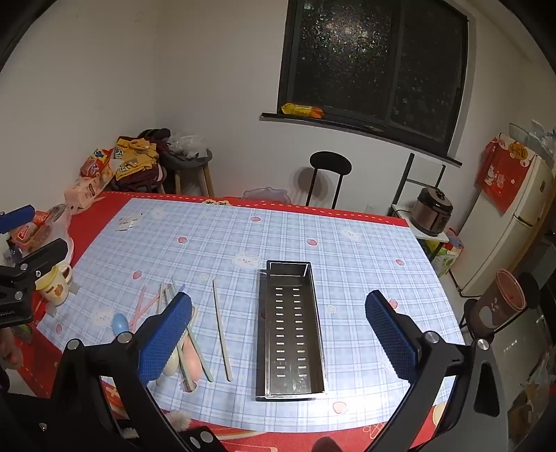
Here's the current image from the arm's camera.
point (168, 236) camera depth: 54.5 cm.
point (283, 173) camera range: 140.4 cm.
farthest of point (345, 317) and point (318, 112): Point (318, 112).
deeper object, point (386, 253) vs point (181, 76): Point (181, 76).
viewer distance to point (290, 116): 115.9 cm.
